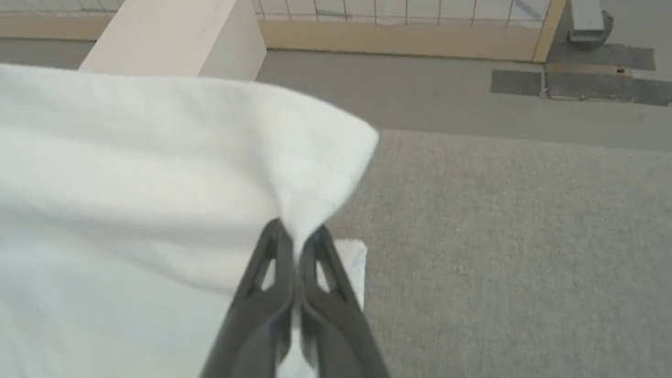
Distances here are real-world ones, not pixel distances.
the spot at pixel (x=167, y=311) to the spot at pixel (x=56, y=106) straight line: 11.0 centimeters.
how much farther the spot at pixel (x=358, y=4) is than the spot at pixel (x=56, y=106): 59.3 centimeters.
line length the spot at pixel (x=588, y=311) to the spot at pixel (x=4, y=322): 26.9 centimeters.
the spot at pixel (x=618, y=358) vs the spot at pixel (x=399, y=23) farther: The spot at pixel (x=399, y=23).
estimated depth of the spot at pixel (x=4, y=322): 20.7 centimeters.
